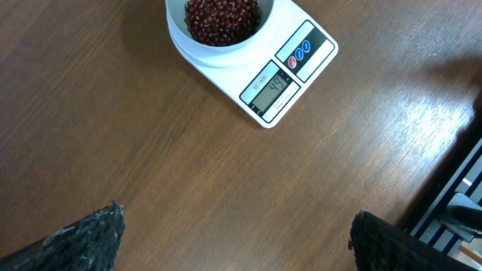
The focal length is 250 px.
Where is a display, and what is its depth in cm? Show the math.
Pixel: (276, 85)
Opposite edges: (257, 107), (282, 78)
Span in pixels = sqrt((282 - 257)^2 + (107 - 78)^2) = 38 px
Real span: about 5.1 cm
Distance = focal length * real span / span in pixels = 250 * 5.1 / 38 = 33.6 cm
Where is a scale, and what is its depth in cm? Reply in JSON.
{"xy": [263, 74], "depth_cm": 32.6}
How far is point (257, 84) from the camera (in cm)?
32.6
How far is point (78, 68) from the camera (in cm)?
35.2
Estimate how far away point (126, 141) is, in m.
0.35
